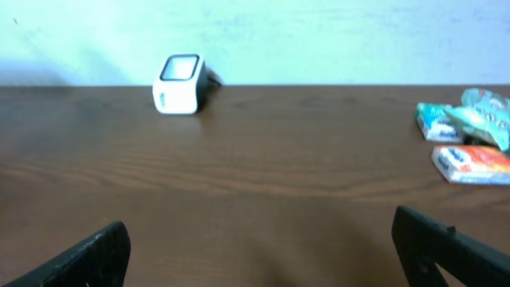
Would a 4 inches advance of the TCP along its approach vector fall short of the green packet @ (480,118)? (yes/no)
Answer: yes
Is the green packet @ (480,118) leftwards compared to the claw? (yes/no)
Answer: no
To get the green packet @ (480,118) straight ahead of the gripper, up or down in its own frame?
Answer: down
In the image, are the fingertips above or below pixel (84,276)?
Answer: above
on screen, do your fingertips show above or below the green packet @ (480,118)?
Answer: below
